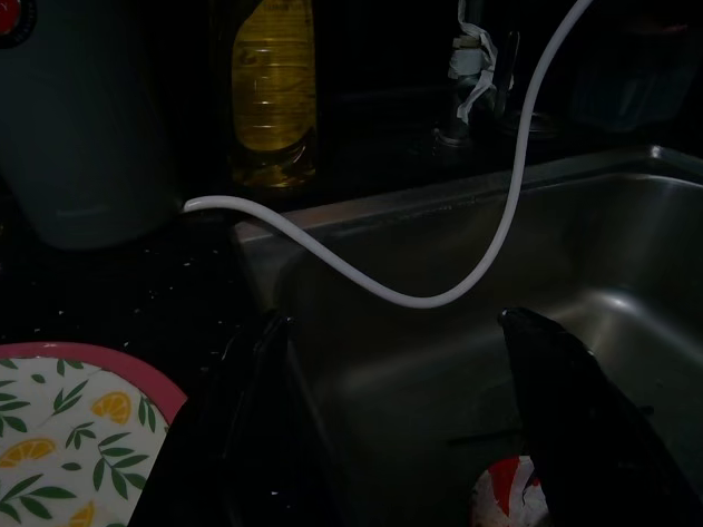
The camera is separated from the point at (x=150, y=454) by 181 millimetres.
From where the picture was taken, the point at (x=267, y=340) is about 87 millimetres away.
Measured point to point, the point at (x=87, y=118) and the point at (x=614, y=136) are 533 millimetres apart.
